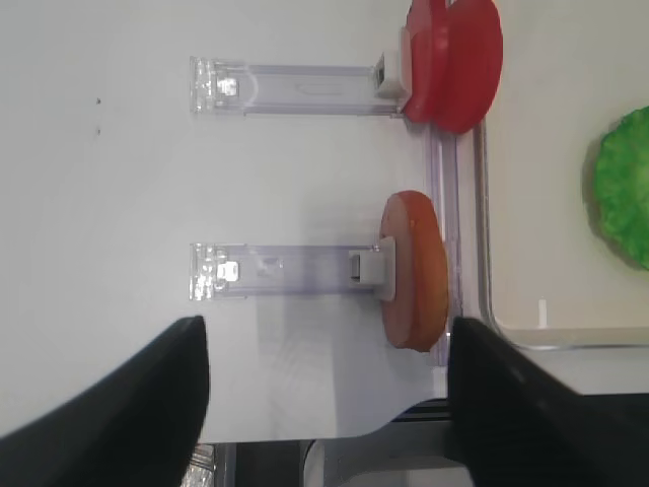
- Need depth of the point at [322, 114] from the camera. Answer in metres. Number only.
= 0.354
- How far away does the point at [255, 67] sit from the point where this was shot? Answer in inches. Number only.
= 13.8
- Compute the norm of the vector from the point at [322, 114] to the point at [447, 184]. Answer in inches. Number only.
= 4.0
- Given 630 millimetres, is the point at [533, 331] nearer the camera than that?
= yes
